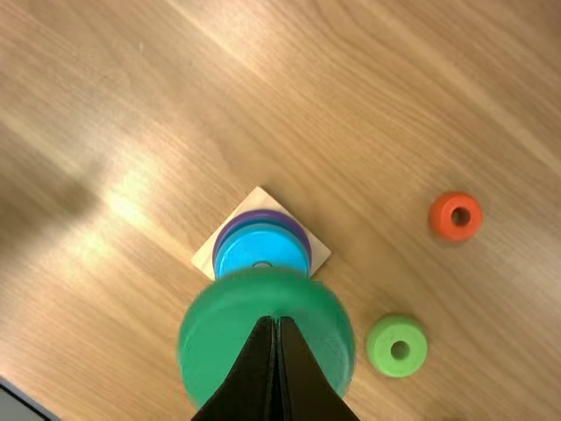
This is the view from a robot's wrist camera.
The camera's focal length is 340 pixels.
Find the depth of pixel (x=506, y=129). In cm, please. 30.8 cm.
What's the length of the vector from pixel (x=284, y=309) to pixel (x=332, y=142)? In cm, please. 22.6 cm.
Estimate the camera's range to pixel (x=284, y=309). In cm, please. 9.7 cm.
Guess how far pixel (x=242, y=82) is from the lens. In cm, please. 29.2 cm.
